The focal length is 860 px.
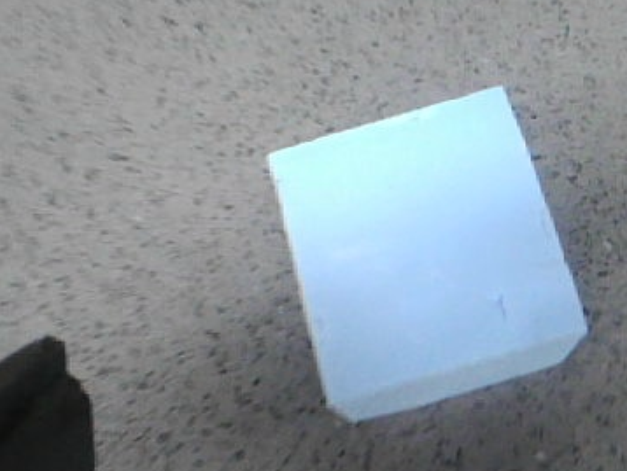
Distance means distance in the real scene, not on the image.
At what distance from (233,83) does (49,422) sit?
0.197 metres

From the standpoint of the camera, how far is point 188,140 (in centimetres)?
27.7

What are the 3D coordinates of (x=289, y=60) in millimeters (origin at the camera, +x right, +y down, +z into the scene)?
(-8, -57, 279)

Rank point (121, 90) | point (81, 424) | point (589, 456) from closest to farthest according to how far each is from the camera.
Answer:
point (81, 424) < point (589, 456) < point (121, 90)

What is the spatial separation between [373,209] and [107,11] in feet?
0.483

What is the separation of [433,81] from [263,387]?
10.8 cm

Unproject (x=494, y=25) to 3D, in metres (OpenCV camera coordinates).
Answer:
(0.058, -0.067, 0.270)

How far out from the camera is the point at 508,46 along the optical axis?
0.267 metres

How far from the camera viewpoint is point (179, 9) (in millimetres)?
292

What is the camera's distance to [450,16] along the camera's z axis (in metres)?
0.274

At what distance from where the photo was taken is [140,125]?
0.924 ft

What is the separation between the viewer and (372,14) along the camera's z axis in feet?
0.916

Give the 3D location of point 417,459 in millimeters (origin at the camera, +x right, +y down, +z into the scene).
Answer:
(29, 62, 236)

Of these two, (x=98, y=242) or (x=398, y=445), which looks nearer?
(x=398, y=445)

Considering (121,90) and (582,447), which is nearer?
(582,447)

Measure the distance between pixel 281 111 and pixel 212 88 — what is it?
0.080 ft

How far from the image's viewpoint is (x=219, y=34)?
0.287 meters

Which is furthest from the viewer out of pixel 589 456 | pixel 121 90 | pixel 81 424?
pixel 121 90

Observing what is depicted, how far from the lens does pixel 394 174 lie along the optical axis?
0.198 m

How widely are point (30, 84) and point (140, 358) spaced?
101 mm

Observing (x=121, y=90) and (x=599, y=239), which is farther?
(x=121, y=90)

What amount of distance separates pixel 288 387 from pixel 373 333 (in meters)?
0.067

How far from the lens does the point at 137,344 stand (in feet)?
0.852
